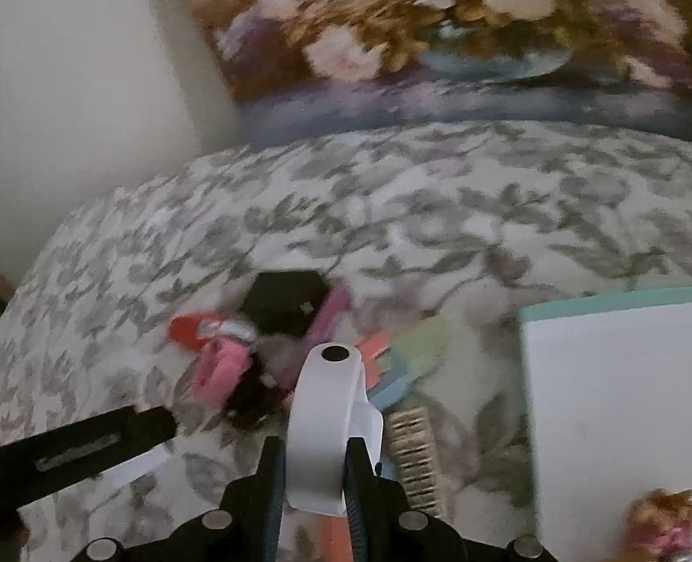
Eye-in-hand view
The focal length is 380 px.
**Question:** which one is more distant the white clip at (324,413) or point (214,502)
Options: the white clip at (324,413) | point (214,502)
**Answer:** point (214,502)

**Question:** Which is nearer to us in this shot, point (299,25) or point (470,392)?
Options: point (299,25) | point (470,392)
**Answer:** point (470,392)

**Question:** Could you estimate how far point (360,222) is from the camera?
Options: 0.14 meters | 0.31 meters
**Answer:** 0.31 meters

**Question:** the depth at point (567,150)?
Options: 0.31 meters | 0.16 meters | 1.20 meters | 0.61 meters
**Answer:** 0.31 meters

